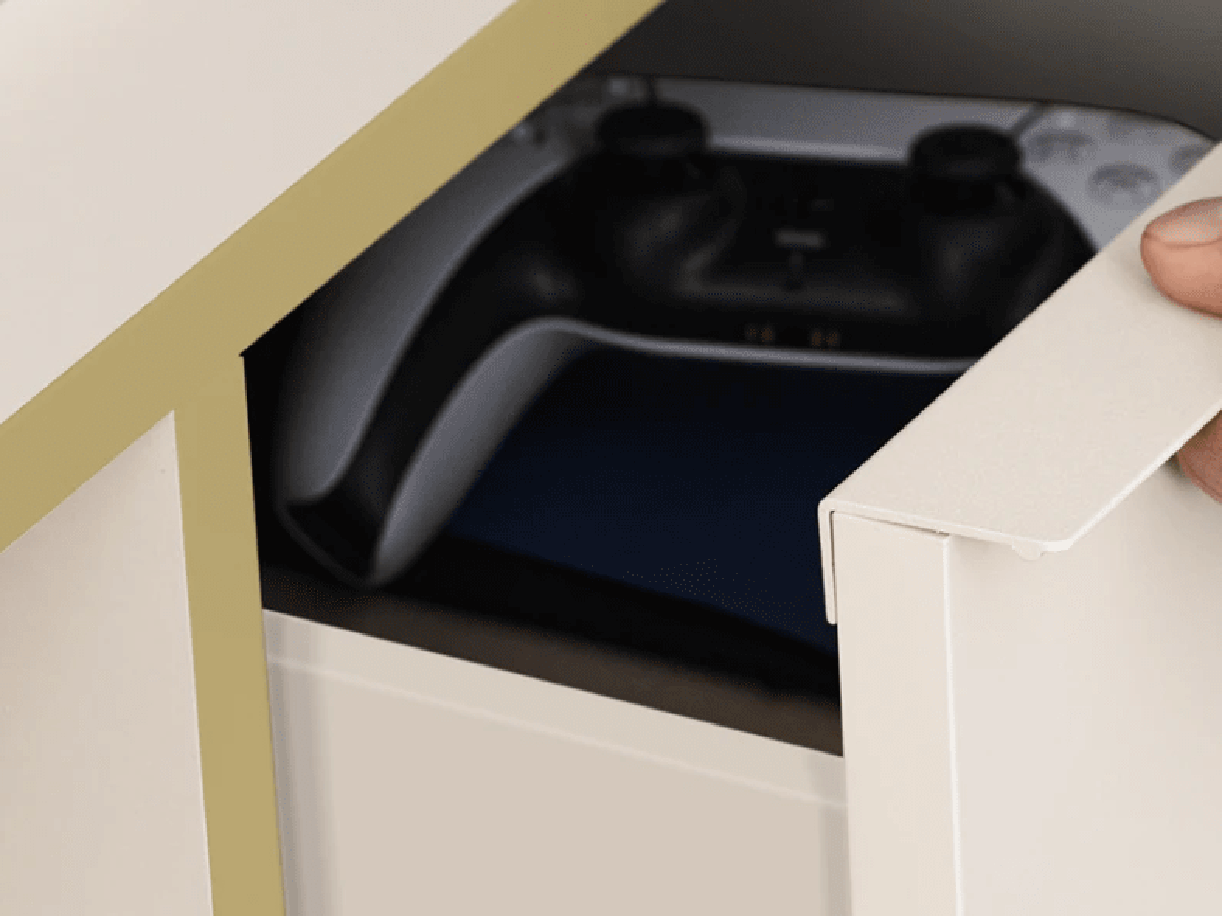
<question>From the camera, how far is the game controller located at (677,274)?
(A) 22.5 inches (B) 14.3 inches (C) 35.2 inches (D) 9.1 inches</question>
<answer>C</answer>
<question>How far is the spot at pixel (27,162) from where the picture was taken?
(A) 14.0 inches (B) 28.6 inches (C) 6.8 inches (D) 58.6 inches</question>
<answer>B</answer>
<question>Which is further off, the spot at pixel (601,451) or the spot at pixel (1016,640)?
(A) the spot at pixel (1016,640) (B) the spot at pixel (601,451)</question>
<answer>B</answer>
